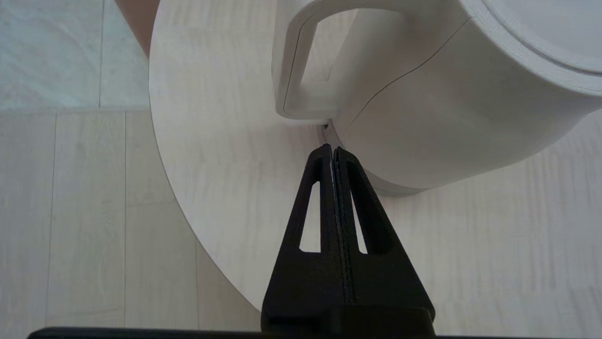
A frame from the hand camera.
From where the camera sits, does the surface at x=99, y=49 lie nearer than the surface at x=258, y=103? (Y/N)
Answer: N
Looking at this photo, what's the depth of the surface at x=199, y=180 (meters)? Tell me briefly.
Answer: Approximately 0.269m.
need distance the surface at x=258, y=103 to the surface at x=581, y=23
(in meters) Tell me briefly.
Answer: Roughly 0.224m.
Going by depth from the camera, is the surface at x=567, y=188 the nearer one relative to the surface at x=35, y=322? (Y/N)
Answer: Y
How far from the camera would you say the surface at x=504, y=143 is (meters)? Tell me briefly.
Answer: 0.159m from the camera.
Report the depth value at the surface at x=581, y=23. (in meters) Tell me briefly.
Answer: Roughly 0.127m.
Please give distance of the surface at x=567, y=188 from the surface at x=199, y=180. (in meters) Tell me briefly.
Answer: approx 0.383m
